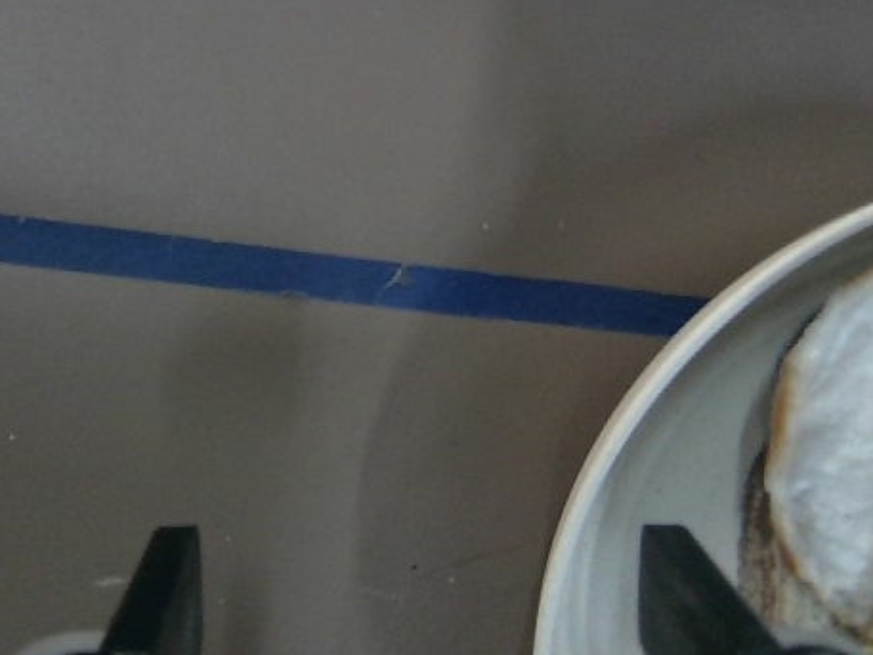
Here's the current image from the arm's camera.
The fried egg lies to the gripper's right.
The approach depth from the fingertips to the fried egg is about 0.012m.
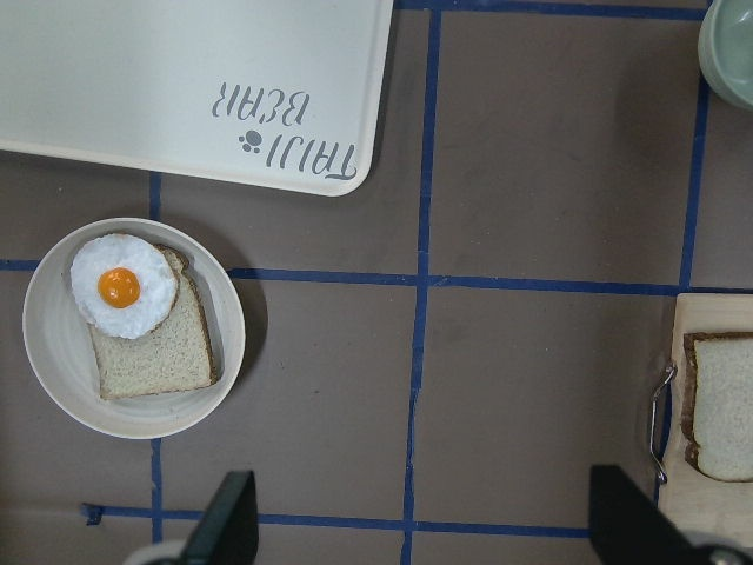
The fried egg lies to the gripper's left.
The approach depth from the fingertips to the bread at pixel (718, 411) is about 0.316m.
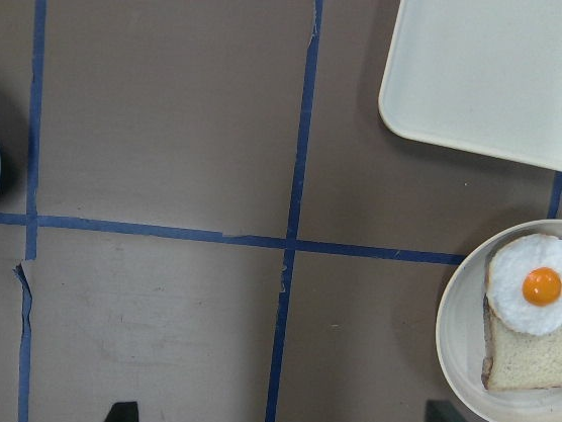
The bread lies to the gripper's right.
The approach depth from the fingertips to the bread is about 0.268m.
